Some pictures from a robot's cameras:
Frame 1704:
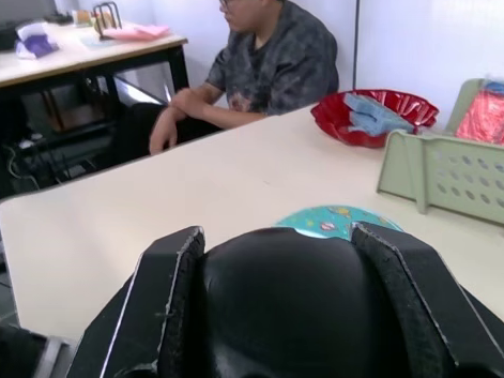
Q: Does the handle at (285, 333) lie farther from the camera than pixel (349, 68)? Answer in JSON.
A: {"estimate": false}
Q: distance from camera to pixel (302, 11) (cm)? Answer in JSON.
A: {"estimate_cm": 126.8}
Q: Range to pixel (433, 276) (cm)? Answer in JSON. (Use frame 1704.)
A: {"estimate_cm": 6.7}
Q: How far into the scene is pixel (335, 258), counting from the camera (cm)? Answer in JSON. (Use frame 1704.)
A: {"estimate_cm": 8.0}
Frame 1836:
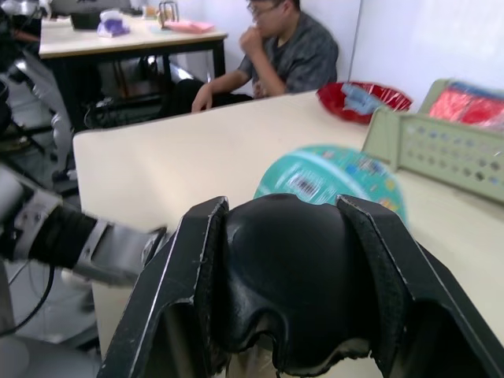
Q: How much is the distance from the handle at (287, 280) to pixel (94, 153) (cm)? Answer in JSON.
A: {"estimate_cm": 68.7}
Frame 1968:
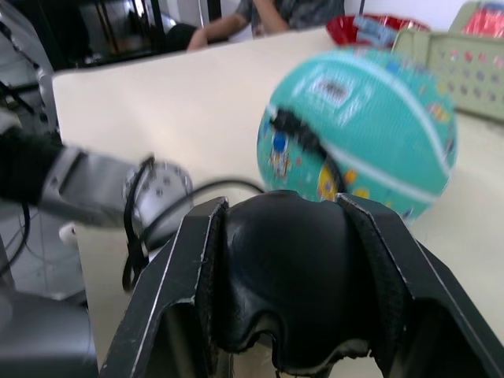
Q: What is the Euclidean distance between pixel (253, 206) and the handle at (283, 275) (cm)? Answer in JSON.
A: {"estimate_cm": 2.2}
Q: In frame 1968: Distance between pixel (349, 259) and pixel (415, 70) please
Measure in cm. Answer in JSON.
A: {"estimate_cm": 23.0}
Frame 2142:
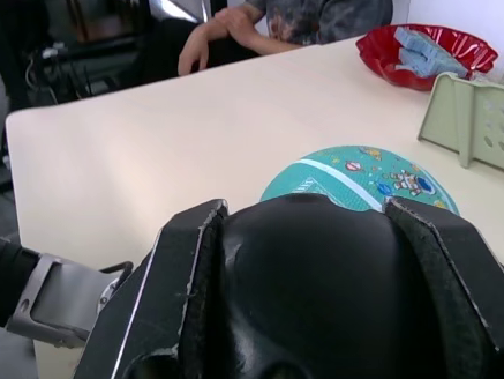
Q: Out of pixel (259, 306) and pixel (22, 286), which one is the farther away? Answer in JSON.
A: {"estimate": "pixel (22, 286)"}
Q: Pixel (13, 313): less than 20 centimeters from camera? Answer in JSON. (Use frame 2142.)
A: {"estimate": false}
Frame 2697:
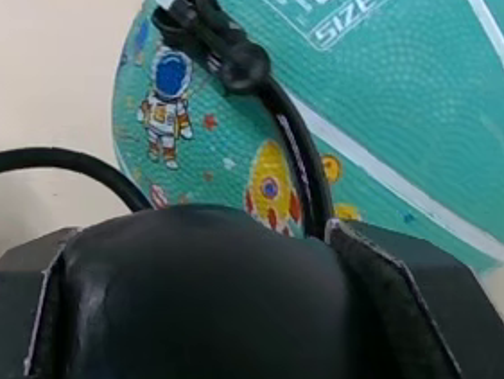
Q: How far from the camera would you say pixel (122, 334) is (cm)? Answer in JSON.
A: {"estimate_cm": 6.8}
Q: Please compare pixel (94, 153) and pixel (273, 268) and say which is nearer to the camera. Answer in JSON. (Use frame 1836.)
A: {"estimate": "pixel (273, 268)"}
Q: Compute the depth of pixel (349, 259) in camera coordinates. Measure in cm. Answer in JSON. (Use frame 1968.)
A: {"estimate_cm": 7.0}
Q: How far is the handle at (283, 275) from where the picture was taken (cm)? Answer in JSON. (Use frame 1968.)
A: {"estimate_cm": 6.6}
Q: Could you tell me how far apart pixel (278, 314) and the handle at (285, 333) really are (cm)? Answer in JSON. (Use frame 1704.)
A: {"estimate_cm": 0.4}
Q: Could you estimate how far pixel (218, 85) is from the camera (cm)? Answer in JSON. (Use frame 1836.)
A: {"estimate_cm": 141.5}
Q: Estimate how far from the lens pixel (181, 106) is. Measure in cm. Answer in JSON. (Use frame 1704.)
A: {"estimate_cm": 145.2}
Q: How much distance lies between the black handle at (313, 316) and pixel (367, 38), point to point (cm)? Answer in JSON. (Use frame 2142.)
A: {"estimate_cm": 85.7}
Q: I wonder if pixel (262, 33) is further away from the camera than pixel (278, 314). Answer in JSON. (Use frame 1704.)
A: {"estimate": true}
